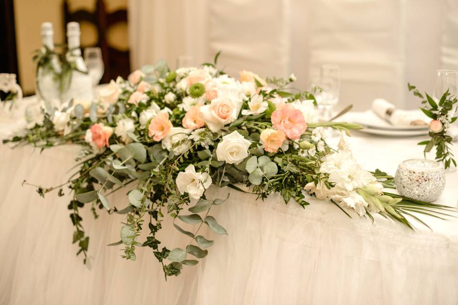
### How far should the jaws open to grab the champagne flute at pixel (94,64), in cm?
About 6.3 cm.

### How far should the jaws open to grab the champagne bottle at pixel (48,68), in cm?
About 7.7 cm.

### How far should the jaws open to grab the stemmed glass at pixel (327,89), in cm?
About 8.4 cm.

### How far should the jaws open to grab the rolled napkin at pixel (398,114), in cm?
About 5.0 cm.

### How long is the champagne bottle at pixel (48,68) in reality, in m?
About 0.268 m.

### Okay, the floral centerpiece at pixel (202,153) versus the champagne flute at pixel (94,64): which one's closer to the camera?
The floral centerpiece.

